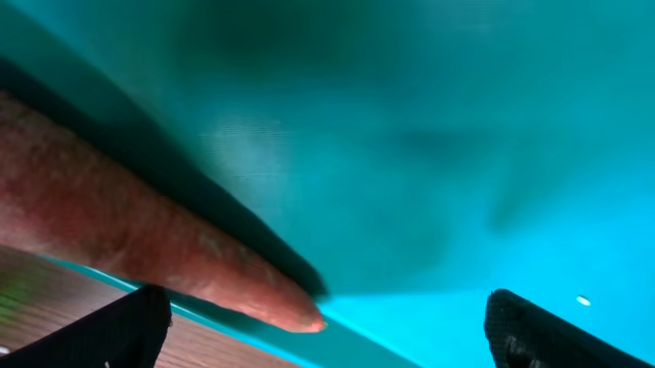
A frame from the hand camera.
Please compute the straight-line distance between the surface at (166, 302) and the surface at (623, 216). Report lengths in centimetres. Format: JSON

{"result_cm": 15.2}

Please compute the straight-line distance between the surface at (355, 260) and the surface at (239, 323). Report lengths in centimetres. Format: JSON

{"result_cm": 4.5}

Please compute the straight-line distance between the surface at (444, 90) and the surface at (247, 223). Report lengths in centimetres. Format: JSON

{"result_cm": 6.9}

